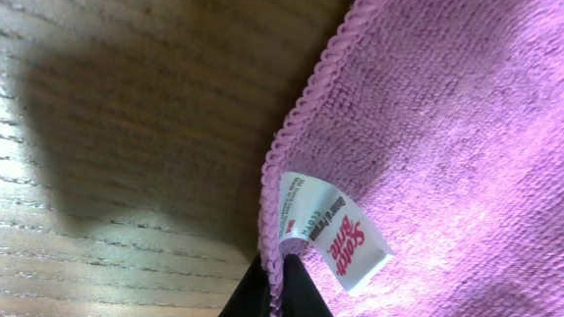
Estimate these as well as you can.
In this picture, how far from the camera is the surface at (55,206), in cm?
around 6.6 centimetres
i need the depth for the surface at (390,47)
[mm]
around 69 millimetres
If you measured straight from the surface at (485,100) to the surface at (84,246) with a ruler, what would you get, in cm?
around 10.8 centimetres
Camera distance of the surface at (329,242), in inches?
around 3.6 inches
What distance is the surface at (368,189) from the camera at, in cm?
around 9.0 centimetres
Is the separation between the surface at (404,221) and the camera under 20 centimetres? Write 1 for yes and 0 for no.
1
